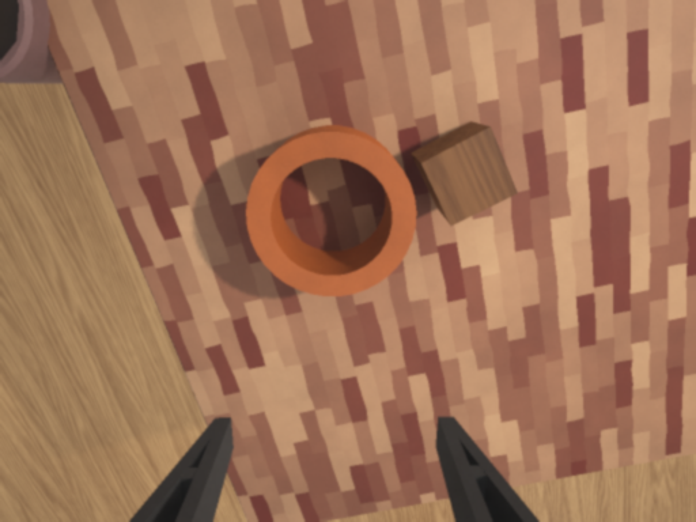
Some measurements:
camera range to the cube located at (465, 171) (centimetres) = 28.3
closer one (the point at (59, 133), the point at (333, 446)) = point at (333, 446)
the cube located at (465, 171)–the point at (408, 404) distance (centimetres) = 21.2
the point at (393, 519) ↔ the point at (333, 446) distance (centimetres) = 132.3
camera range to the point at (158, 211) (centimetres) = 33.5
the point at (393, 519) depth (centimetres) = 153.0
the point at (12, 386) camera depth (centimetres) = 132.8
the point at (12, 316) distance from viewpoint (centimetres) = 124.9
